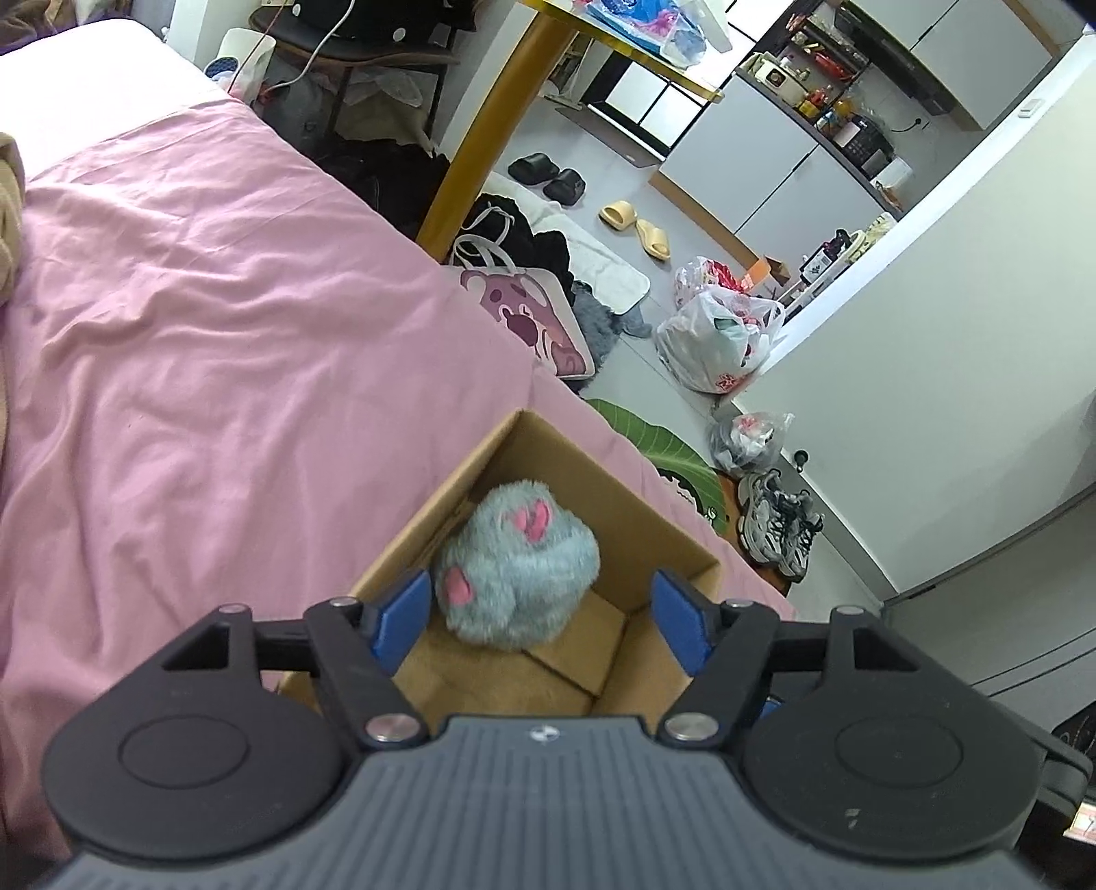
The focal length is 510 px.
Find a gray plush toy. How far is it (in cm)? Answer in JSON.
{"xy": [518, 565], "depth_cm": 25.2}
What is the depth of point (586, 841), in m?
0.041
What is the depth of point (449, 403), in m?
0.369
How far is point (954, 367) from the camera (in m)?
0.942
